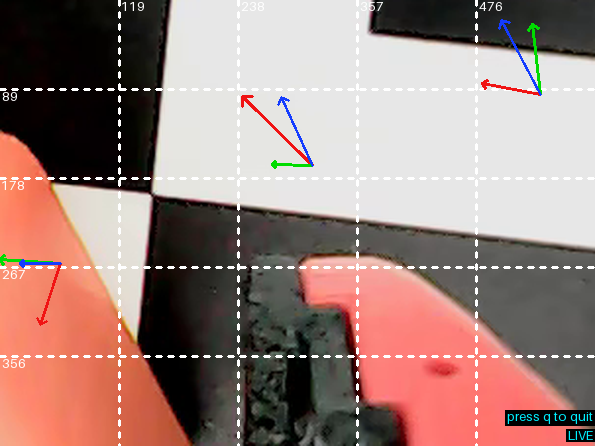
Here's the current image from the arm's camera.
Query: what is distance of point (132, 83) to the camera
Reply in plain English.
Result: Point (132, 83) appears at a camera distance of 14.0 cm.
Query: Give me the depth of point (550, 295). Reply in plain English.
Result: The camera is separated from point (550, 295) by 15.0 cm.
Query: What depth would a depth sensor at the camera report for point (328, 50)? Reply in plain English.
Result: Judging by eye, point (328, 50) is 14.0 cm from the camera.
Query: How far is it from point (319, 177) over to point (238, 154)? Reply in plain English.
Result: distance from point (319, 177) to point (238, 154) is roughly 0.9 cm
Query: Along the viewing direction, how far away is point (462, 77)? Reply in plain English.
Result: The estimated depth of point (462, 77) from the camera is 14.1 cm.
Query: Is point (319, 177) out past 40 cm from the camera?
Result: no
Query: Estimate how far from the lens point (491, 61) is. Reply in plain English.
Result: Relative to the camera, point (491, 61) sits at a depth of 14.0 cm.
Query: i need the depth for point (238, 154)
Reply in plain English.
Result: In camera coordinates, point (238, 154) has a depth of 14.3 cm.
